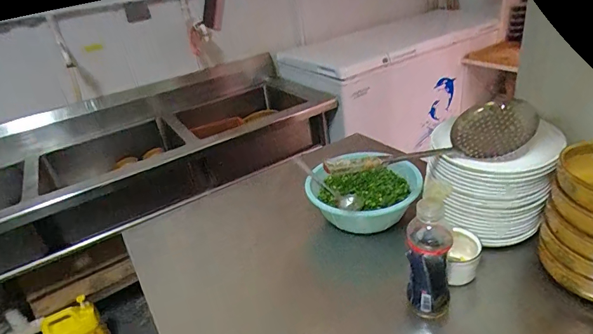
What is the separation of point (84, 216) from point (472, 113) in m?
1.26

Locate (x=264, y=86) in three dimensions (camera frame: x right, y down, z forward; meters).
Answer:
(-0.170, -0.430, 2.035)

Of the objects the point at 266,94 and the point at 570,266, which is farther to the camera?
the point at 266,94

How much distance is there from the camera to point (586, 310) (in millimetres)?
632

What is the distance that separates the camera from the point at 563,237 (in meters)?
0.64

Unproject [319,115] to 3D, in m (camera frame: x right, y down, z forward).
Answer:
(0.099, -0.225, 1.685)

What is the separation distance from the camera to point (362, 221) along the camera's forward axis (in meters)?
0.81

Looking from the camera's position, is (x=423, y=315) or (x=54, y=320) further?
(x=54, y=320)

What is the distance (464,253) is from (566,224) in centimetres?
17.0

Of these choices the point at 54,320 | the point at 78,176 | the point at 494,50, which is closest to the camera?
the point at 54,320

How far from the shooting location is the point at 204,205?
1.12 meters

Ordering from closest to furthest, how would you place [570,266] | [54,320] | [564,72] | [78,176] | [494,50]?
1. [570,266]
2. [564,72]
3. [54,320]
4. [78,176]
5. [494,50]

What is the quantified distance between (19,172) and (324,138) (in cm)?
130.0

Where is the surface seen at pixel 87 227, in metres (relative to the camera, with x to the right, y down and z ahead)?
(-0.740, 0.215, 1.355)

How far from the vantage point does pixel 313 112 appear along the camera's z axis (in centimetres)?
164.7

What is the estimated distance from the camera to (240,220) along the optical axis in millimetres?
1105

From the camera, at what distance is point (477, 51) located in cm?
196.4

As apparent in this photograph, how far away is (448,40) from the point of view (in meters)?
1.87

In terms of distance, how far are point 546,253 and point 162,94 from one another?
72.68 inches

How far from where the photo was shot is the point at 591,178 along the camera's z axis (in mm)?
626

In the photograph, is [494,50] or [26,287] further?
[494,50]

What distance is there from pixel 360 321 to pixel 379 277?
0.345 ft

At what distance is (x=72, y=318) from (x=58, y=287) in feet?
0.46
